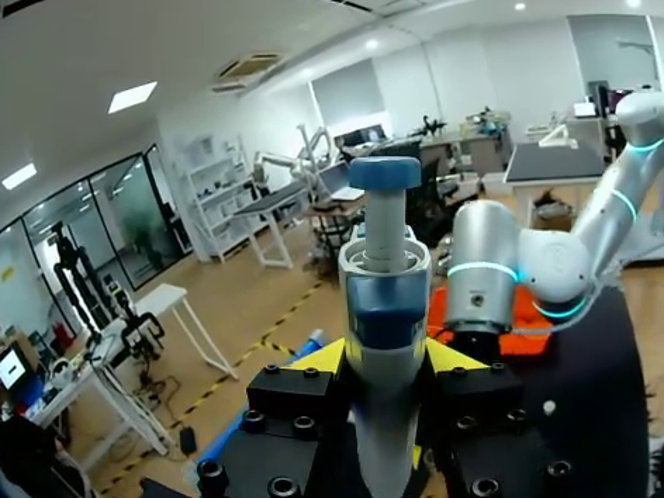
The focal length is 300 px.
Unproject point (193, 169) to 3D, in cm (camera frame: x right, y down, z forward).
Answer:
(-219.8, -117.5, 418.8)

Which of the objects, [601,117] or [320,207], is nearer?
[320,207]

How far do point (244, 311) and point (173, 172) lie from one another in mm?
2892

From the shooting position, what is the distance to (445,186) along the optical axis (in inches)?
104.72

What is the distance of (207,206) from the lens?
175.09 inches

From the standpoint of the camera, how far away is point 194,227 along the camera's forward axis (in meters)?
4.654

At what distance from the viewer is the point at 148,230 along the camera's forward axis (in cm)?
502.0

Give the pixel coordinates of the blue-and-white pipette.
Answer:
(381, 301)

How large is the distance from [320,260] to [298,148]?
3563 millimetres

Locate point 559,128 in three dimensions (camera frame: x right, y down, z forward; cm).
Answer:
(192.8, -103.7, 187.1)

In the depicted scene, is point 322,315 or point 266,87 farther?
point 266,87

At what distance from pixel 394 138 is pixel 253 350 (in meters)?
4.568

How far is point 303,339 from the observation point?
2140 mm

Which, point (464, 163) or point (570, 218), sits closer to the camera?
point (570, 218)

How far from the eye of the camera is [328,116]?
607.8 centimetres

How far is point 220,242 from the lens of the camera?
4527 mm

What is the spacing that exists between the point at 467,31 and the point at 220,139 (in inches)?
181.05

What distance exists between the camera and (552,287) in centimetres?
29.4
